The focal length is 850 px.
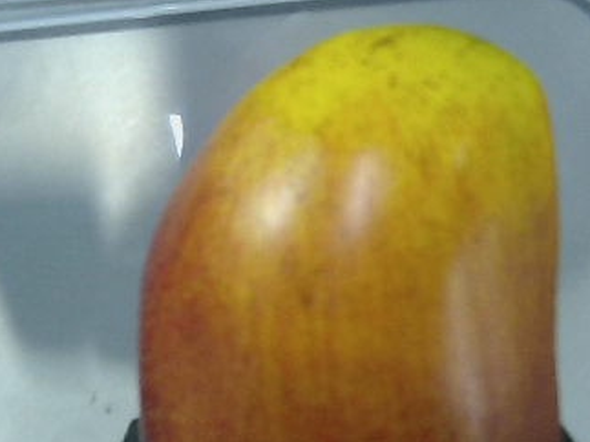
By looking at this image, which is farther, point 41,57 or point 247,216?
point 41,57

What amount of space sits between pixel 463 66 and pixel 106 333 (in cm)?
8.9

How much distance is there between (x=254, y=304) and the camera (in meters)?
0.115

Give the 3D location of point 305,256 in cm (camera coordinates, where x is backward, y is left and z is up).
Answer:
(-11.3, -0.1, -0.5)

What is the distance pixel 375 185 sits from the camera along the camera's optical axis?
0.113 meters

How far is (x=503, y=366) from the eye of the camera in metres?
0.120

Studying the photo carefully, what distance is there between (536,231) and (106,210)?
0.080 metres

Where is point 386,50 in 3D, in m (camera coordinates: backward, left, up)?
(-0.125, -0.013, 0.025)

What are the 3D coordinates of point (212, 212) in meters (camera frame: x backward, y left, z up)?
(-0.119, 0.012, 0.001)

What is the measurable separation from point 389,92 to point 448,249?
0.023 meters

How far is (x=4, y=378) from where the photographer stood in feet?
0.559

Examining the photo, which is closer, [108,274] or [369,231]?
[369,231]

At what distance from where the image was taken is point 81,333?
0.169 m

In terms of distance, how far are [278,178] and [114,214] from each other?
0.189ft

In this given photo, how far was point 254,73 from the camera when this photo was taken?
15.7cm

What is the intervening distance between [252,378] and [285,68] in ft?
0.154

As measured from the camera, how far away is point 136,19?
0.504 ft

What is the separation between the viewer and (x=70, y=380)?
0.172 metres

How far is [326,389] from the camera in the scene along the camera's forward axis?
11.4cm

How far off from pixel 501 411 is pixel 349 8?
7.6 centimetres
